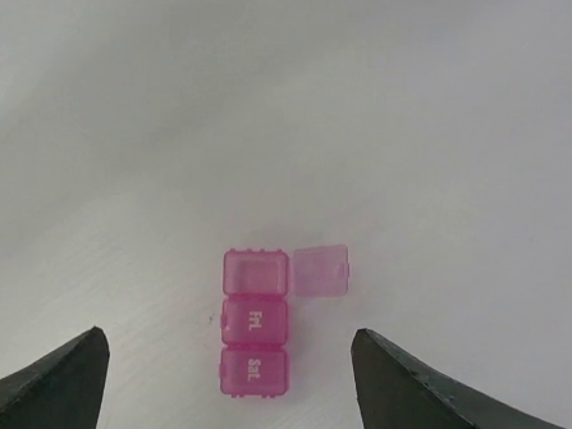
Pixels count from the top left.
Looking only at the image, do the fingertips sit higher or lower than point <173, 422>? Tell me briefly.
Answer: In the image, the fingertips appear higher than point <173, 422>.
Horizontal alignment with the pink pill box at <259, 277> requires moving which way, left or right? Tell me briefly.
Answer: Right, I think.
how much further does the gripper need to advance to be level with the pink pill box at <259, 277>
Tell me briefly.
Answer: Roughly 11 centimeters.
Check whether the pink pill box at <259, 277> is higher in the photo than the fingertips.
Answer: Yes.
